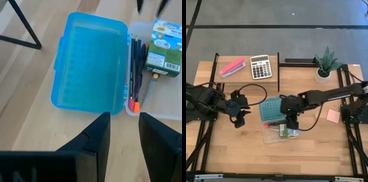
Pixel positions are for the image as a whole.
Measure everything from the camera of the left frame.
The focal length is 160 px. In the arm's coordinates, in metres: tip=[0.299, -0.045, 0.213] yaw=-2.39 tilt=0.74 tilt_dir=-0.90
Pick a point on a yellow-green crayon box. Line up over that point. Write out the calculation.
Yellow-green crayon box: at (165, 48)
Spot straight below the gripper: (107, 146)
Error right in the picture ≈ 0.117 m
Error up in the picture ≈ 0.193 m
Picture right, in the arm's axes = (cos(yaw), sin(yaw)) = (cos(-2.39), sin(-2.39)) = (-0.731, -0.683)
Picture up, in the arm's axes = (-sin(yaw), cos(yaw)) = (0.683, -0.731)
Move = error right × picture right + error up × picture up = 0.117 × (-0.731, -0.683) + 0.193 × (0.683, -0.731) = (0.046, -0.221) m
Goal = tip + move = (0.299, -0.045) + (0.046, -0.221) = (0.345, -0.266) m
Distance to move = √(0.046² + (-0.221)²) = 0.226 m
Lined up already (within 0.02 m)? 0.226 ≥ 0.02, so no
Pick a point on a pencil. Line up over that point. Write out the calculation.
Pencil: at (136, 70)
Spot straight below the gripper: (107, 146)
Error right in the picture ≈ 0.060 m
Error up in the picture ≈ 0.157 m
Picture right, in the arm's axes = (cos(yaw), sin(yaw)) = (cos(-2.39), sin(-2.39)) = (-0.731, -0.683)
Picture up, in the arm's axes = (-sin(yaw), cos(yaw)) = (0.683, -0.731)
Move = error right × picture right + error up × picture up = 0.060 × (-0.731, -0.683) + 0.157 × (0.683, -0.731) = (0.063, -0.156) m
Goal = tip + move = (0.299, -0.045) + (0.063, -0.156) = (0.362, -0.201) m
Distance to move = √(0.063² + (-0.156)²) = 0.168 m
Lined up already (within 0.02 m)? 0.168 ≥ 0.02, so no
